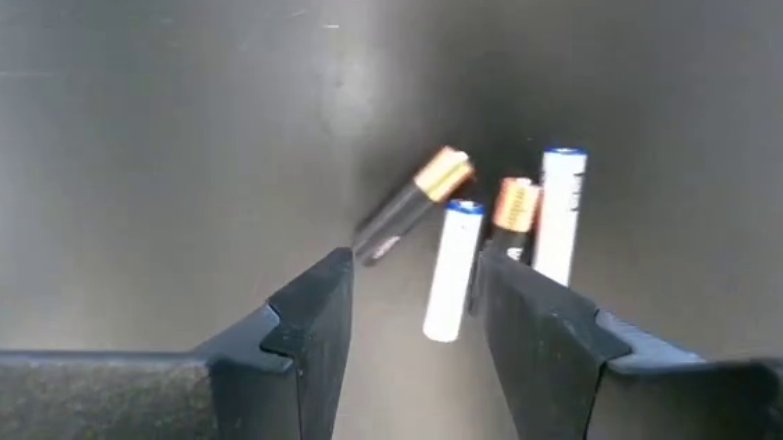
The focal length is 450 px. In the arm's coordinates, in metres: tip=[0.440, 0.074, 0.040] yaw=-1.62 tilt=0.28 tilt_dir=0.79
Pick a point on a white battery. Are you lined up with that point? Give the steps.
White battery: at (462, 222)
Spot straight below the gripper: (428, 242)
Error right in the picture ≈ 0.011 m
Error up in the picture ≈ 0.009 m
Picture right, in the arm's axes = (cos(yaw), sin(yaw)) = (cos(-1.62), sin(-1.62)) = (-0.049, -0.999)
Picture up, in the arm's axes = (-sin(yaw), cos(yaw)) = (0.999, -0.049)
Move = error right × picture right + error up × picture up = 0.011 × (-0.049, -0.999) + 0.009 × (0.999, -0.049) = (0.008, -0.011) m
New position = tip + move = (0.440, 0.074) + (0.008, -0.011) = (0.448, 0.063) m
Distance to move = √(0.008² + (-0.011)²) = 0.014 m
Lined up (within 0.02 m)? 0.014 < 0.02, so yes
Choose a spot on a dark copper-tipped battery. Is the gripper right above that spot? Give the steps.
Dark copper-tipped battery: at (444, 174)
Spot straight below the gripper: (428, 242)
Error right in the picture ≈ 0.005 m
Error up in the picture ≈ 0.022 m
Picture right, in the arm's axes = (cos(yaw), sin(yaw)) = (cos(-1.62), sin(-1.62)) = (-0.049, -0.999)
Picture up, in the arm's axes = (-sin(yaw), cos(yaw)) = (0.999, -0.049)
Move = error right × picture right + error up × picture up = 0.005 × (-0.049, -0.999) + 0.022 × (0.999, -0.049) = (0.022, -0.006) m
New position = tip + move = (0.440, 0.074) + (0.022, -0.006) = (0.462, 0.068) m
Distance to move = √(0.022² + (-0.006)²) = 0.023 m
Lined up (within 0.02 m)? 0.023 ≥ 0.02, so no
